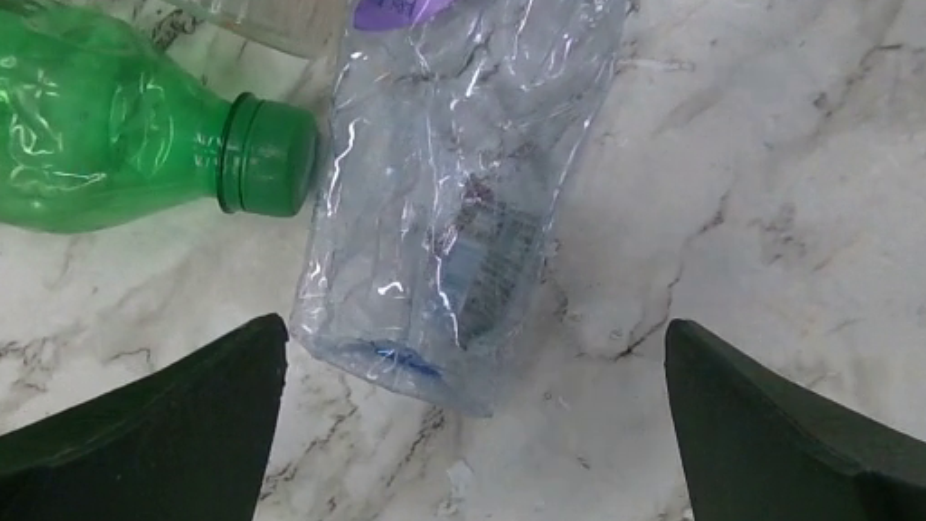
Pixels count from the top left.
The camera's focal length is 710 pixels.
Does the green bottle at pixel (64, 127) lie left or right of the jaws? left
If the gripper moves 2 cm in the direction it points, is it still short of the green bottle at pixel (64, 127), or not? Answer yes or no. yes
